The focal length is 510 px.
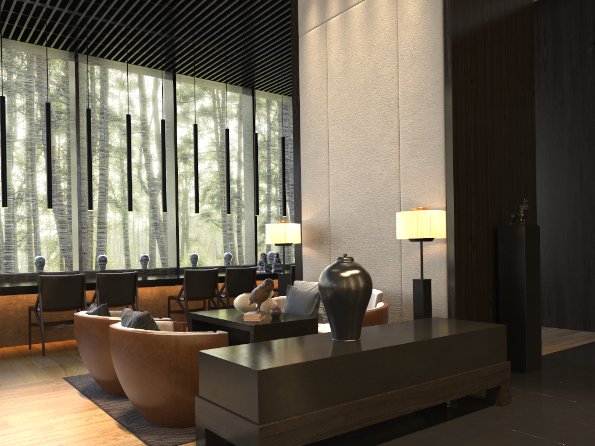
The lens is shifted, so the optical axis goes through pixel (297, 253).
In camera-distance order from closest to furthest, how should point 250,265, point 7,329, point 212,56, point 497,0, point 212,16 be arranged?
point 497,0, point 7,329, point 212,16, point 212,56, point 250,265

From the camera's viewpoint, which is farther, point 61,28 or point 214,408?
point 61,28

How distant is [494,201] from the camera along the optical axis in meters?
4.40

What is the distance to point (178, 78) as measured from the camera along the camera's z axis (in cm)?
853

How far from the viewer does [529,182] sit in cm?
474

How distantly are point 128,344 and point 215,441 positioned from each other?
2.50ft

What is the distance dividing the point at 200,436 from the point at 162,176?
4925mm

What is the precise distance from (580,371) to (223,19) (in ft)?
18.1

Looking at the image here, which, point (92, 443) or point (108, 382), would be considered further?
point (108, 382)

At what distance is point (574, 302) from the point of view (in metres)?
6.28

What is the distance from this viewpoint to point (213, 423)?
254 cm

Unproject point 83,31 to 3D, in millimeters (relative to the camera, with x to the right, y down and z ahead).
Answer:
(-2996, -3122, 7216)

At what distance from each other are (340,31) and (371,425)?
3.86 meters

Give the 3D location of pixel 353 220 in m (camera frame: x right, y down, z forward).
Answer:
(0.55, -0.32, 5.02)

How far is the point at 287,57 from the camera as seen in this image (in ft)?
25.5

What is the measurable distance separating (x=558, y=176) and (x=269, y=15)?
4100 mm

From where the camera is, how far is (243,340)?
15.3 ft

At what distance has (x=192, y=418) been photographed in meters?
3.00

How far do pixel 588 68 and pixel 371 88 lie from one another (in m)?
3.13

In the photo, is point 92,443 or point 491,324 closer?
point 92,443

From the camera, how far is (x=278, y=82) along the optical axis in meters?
8.86

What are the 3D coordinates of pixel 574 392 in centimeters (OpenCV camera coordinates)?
(194, 97, 361)

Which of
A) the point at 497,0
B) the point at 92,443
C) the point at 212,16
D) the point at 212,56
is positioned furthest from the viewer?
the point at 212,56
